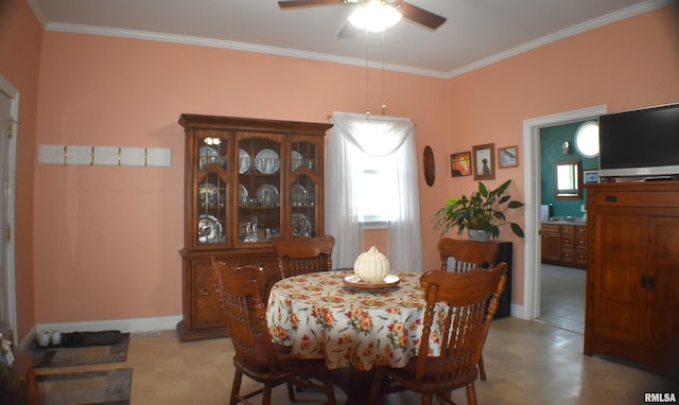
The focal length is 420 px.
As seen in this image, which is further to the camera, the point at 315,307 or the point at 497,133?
the point at 497,133

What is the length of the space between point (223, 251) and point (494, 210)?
2.74 metres

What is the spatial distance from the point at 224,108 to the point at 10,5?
373cm

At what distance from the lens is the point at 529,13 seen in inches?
134

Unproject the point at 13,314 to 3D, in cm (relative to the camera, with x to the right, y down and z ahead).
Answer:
(-229, 79, 295)

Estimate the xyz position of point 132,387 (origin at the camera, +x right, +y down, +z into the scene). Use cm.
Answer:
(-129, 115, 261)

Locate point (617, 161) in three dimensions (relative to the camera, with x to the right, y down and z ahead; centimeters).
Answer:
(209, -31, 315)

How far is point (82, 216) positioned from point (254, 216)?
1.44m

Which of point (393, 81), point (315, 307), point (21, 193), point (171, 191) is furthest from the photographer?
point (393, 81)

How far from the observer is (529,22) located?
3584 millimetres

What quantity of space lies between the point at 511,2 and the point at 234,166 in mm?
2579

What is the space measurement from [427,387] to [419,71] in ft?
12.9

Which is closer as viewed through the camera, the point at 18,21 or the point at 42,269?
the point at 18,21

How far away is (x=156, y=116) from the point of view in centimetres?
378

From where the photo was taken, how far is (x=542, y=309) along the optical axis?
452 cm

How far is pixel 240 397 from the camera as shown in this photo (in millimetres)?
2037

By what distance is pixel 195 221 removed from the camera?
352 centimetres

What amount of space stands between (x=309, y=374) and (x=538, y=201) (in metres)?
3.11

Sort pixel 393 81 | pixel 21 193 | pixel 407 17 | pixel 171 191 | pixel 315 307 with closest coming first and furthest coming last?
pixel 315 307 → pixel 407 17 → pixel 21 193 → pixel 171 191 → pixel 393 81

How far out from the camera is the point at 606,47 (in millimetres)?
3465

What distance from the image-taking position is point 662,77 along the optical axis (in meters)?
3.11

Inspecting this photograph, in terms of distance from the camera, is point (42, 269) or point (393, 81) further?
point (393, 81)

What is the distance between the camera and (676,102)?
303 centimetres
